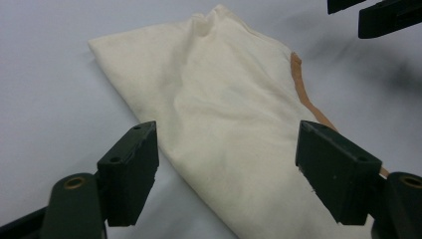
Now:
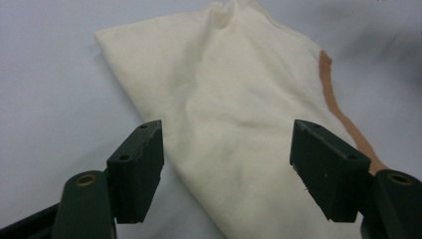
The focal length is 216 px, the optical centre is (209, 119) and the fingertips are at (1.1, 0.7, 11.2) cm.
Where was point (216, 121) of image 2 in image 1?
[202, 114]
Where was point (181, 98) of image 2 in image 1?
[169, 94]
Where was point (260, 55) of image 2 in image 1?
[238, 58]
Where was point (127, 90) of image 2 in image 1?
[120, 89]
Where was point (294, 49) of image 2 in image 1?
[268, 52]
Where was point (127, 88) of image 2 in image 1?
[120, 88]
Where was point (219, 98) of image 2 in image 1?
[203, 95]
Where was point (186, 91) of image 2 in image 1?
[174, 89]
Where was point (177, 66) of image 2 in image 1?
[165, 68]
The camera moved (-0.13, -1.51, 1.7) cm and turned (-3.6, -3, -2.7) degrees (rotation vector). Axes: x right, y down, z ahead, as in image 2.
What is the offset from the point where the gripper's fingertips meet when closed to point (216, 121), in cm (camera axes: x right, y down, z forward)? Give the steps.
Same point in image 1: (202, 114)
Lens distortion: small
With the camera's turn undone = (202, 114) rotated by (3.6, 3, 2.7) degrees = (214, 100)
Shift in y = 100 − 121 = -21 px
Pixels from centre = 100 − 119 = -19 px
Depth = (focal length × move down − pixels from centre × move ahead) / shift = (216 × (-1.51) − (-19) × 1.7) / (-21) = (-326.16 − (-32.3)) / (-21) = -293.86 / (-21) = 14.0 cm
Right of the camera = (x − centre x) × depth / focal length = (216 − 209) × 14.0 / 216 = 0.5 cm
Down from the camera = (y − centre y) × depth / focal length = (121 − 119) × 14.0 / 216 = 0.1 cm
Offset = (right, down, depth) − fingertips = (0.5, 0.1, 14.0) − (1.1, 0.7, 11.2) = (-0.6, -0.6, 2.8) cm
Between the fingers? no
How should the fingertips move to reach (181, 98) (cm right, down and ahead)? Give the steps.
Same point in image 1: (169, 94)
Lens distortion: small
With the camera's turn undone = (169, 94) rotated by (3.6, 3, 2.7) degrees = (182, 79)
Shift in y = 79 − 98 = -19 px
Pixels from centre = 79 − 119 = -40 px
Depth = (focal length × move down − pixels from centre × move ahead) / shift = (216 × (-1.51) − (-40) × 1.7) / (-19) = (-326.16 − (-68)) / (-19) = -258.16 / (-19) = 13.6 cm
Right of the camera = (x − centre x) × depth / focal length = (181 − 209) × 13.6 / 216 = -1.8 cm
Down from the camera = (y − centre y) × depth / focal length = (98 − 119) × 13.6 / 216 = -1.3 cm
Offset = (right, down, depth) − fingertips = (-1.8, -1.3, 13.6) − (1.1, 0.7, 11.2) = (-2.9, -2.0, 2.4) cm
Between the fingers? no
